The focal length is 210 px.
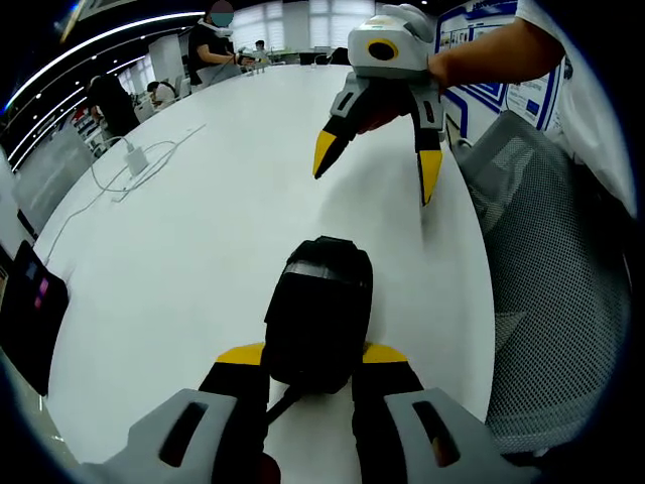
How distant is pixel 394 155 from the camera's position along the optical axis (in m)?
0.310

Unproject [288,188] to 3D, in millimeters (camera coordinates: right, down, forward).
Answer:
(-34, -71, 258)

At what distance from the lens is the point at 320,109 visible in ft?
1.478

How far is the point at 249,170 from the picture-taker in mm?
284

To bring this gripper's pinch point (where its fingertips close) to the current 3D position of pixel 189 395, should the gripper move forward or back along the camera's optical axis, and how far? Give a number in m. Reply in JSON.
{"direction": "back", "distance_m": 0.063}

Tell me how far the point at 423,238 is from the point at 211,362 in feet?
0.778

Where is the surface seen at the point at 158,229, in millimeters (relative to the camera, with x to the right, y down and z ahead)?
(-205, -21, 222)

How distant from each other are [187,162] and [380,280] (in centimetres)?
36.8

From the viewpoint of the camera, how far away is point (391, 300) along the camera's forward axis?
17.1 centimetres

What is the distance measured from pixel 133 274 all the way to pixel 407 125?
570 mm

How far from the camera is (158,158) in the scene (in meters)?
0.344

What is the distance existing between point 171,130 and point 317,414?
27.96 inches

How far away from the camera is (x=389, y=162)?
11.61 inches

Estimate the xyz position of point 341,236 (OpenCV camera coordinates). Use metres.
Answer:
(0.025, -0.009, 0.212)

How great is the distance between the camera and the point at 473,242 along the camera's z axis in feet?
0.679

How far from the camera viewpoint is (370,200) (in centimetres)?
24.4

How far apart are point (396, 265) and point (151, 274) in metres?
0.260

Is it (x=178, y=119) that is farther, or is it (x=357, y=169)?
(x=178, y=119)

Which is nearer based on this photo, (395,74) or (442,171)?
(395,74)

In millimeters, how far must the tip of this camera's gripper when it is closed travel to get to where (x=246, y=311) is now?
81

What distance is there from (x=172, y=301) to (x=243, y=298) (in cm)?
7.6

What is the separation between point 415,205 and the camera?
0.241m

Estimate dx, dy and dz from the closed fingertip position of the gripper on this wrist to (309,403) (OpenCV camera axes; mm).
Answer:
(-8, 54, 6)

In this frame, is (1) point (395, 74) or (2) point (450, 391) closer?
(2) point (450, 391)

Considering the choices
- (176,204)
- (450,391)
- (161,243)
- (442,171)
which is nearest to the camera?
(450,391)

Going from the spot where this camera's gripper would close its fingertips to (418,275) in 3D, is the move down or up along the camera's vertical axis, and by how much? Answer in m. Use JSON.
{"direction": "up", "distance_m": 0.030}

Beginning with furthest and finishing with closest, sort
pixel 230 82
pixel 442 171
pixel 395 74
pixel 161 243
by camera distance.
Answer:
pixel 230 82 → pixel 442 171 → pixel 161 243 → pixel 395 74
